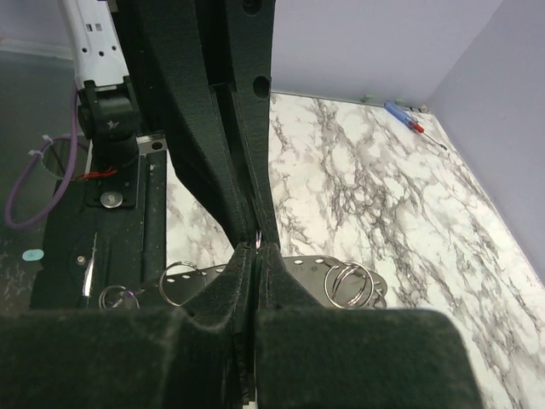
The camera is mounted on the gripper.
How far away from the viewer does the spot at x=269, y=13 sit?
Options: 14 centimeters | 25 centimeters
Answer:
14 centimeters
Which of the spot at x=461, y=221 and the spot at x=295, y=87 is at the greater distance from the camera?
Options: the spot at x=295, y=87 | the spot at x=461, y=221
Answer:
the spot at x=295, y=87
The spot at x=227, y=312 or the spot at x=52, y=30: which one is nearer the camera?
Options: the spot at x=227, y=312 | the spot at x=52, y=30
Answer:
the spot at x=227, y=312
